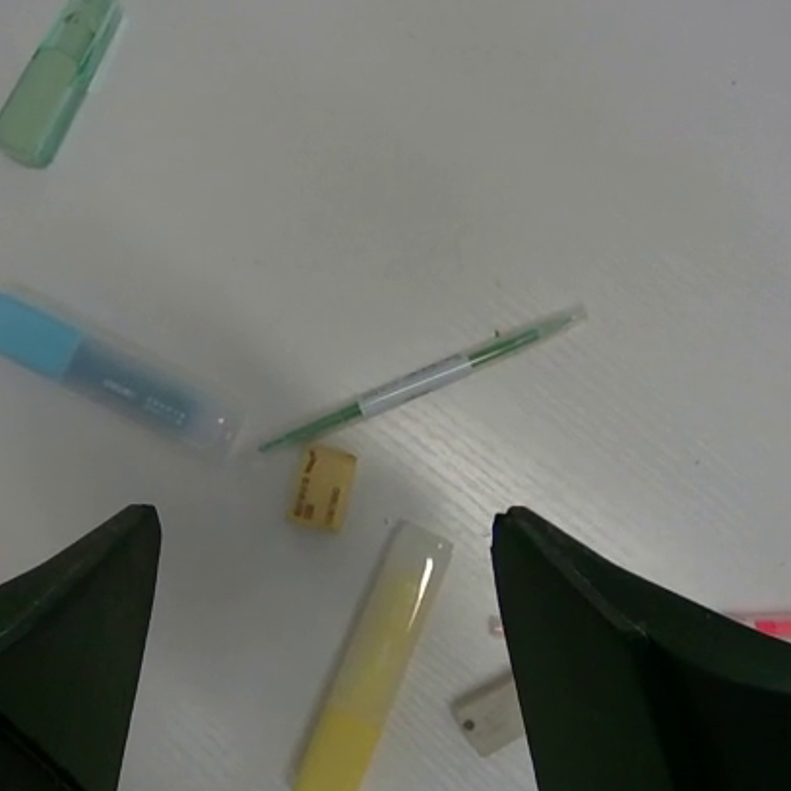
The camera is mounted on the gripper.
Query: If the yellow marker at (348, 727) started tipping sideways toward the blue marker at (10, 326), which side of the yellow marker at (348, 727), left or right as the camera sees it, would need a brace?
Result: Left.
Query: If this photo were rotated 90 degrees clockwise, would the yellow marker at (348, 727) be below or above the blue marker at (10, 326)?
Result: Below.
